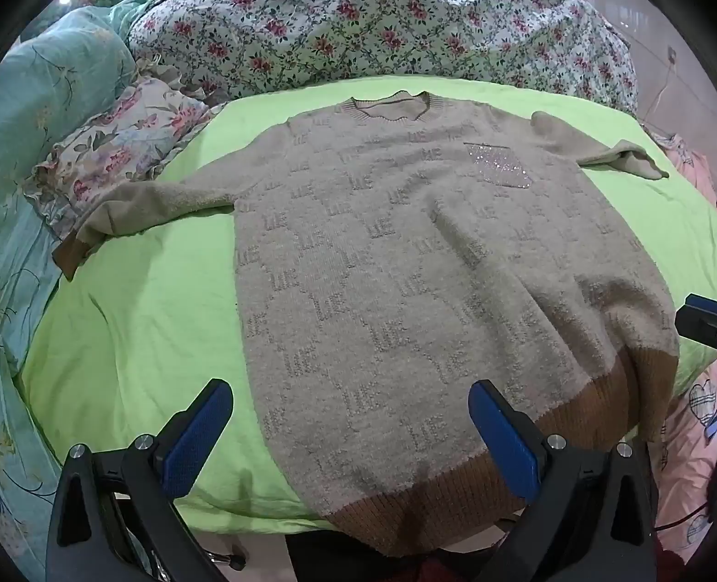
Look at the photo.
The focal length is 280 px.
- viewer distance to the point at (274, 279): 23.4 centimetres
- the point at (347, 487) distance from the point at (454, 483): 6.8 centimetres
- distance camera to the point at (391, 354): 18.9 centimetres
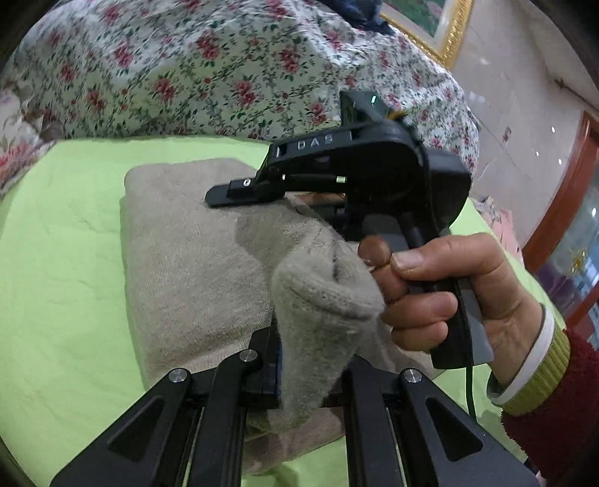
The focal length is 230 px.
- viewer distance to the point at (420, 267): 10.2 centimetres
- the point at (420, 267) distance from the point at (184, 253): 14.2 centimetres
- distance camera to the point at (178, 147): 31.8 centimetres
